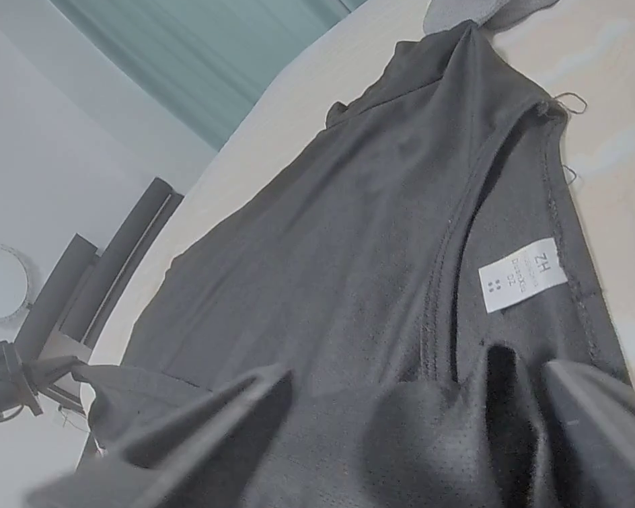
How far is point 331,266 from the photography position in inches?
8.45

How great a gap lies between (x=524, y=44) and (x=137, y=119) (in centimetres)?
286.8

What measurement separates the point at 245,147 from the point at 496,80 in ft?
2.249

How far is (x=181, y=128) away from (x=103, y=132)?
65.3 cm

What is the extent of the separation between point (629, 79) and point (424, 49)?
192 millimetres

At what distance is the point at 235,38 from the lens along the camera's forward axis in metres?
1.863

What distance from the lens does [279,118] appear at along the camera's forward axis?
0.682 m

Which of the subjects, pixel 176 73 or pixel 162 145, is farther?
pixel 162 145

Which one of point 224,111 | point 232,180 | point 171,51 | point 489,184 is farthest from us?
point 224,111

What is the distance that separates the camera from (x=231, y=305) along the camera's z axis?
306mm

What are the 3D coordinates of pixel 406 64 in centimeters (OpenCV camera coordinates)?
(7.6, -17.3, 28.2)

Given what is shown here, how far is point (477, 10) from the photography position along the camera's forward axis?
0.214 m

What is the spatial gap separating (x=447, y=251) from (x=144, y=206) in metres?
2.599

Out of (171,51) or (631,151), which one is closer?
(631,151)

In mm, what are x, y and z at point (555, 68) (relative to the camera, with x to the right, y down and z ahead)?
(133, -105, 149)

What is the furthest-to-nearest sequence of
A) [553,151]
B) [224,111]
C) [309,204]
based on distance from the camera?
[224,111]
[309,204]
[553,151]

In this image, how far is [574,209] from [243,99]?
250.3cm

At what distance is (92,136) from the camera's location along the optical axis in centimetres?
225.1

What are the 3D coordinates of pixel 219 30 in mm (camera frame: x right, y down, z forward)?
(-654, -1289, 1855)

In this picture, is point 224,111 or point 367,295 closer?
point 367,295

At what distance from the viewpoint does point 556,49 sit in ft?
0.508

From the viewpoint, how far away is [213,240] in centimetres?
47.1

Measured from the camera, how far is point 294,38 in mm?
1698
